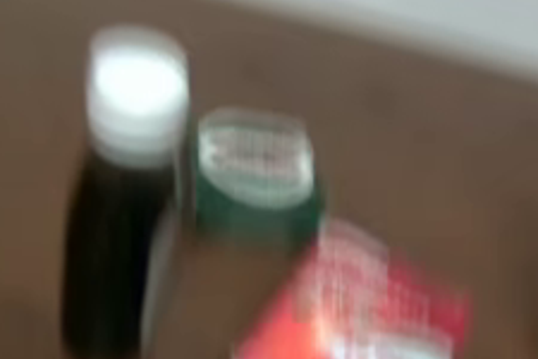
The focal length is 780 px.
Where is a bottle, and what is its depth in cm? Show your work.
Position in the image: (123, 221)
Endpoints: (77, 190), (176, 204)
Apparent span = sqrt((176 - 77)^2 + (204 - 190)^2) = 100 px
Real span: about 3.1 cm
Depth = focal length * real span / apparent span = 780 * 3.1 / 100 = 24.2 cm
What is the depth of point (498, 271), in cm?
39.9
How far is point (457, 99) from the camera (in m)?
0.54
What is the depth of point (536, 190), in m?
0.47
